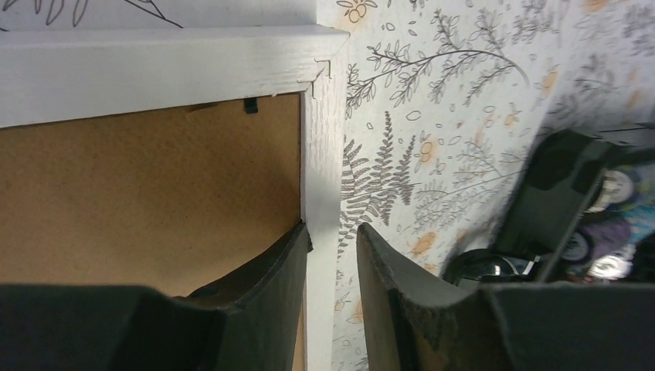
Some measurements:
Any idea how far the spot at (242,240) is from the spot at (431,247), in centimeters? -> Looks like 16.9 cm.
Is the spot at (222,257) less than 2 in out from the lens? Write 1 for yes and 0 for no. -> 0
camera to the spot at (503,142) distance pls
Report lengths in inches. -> Roughly 9.6 in.
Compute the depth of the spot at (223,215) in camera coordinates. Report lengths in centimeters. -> Looks like 12.8 cm.
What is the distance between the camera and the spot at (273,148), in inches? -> Roughly 4.9 in from the viewpoint.
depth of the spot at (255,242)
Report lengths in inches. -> Around 5.6 in.
